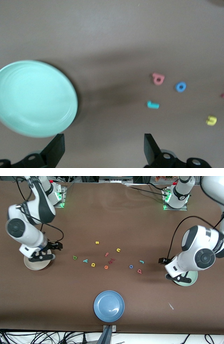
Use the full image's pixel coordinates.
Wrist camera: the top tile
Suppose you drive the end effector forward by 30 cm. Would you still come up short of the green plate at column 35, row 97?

no

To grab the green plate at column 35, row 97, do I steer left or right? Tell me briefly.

Left.

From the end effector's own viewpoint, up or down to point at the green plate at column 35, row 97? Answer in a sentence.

The answer is up.

